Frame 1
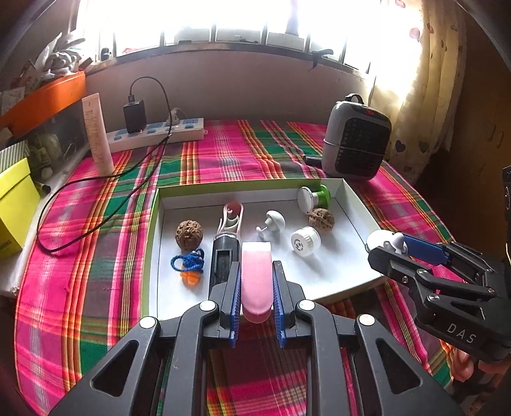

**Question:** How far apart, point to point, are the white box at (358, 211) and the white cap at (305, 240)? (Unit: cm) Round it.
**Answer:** 10 cm

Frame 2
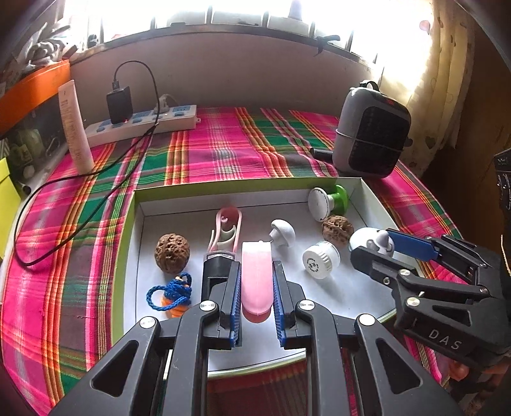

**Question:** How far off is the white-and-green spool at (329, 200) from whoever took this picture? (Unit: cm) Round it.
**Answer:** 18 cm

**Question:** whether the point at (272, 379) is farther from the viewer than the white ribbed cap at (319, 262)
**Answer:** No

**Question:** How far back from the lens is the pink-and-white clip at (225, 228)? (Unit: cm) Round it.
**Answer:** 16 cm

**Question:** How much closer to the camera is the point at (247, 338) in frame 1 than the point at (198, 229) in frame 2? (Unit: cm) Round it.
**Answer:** 3 cm

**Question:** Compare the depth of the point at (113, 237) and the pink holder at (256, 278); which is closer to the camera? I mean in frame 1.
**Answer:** The pink holder at (256, 278)

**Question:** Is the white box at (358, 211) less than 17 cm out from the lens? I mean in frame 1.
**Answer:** No

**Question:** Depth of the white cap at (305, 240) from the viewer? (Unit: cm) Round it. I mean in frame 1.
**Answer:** 18 cm

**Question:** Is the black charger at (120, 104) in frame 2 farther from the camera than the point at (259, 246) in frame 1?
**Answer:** Yes

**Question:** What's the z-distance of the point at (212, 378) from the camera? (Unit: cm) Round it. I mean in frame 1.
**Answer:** 11 cm

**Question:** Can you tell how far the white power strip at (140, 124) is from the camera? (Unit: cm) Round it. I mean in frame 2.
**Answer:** 27 cm

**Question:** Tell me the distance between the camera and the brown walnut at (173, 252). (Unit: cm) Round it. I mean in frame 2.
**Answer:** 13 cm

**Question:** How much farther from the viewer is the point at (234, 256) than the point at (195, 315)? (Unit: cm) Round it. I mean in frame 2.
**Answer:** 7 cm

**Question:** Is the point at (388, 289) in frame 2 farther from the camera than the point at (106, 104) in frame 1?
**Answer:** No

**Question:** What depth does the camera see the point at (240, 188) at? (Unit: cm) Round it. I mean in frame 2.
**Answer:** 18 cm

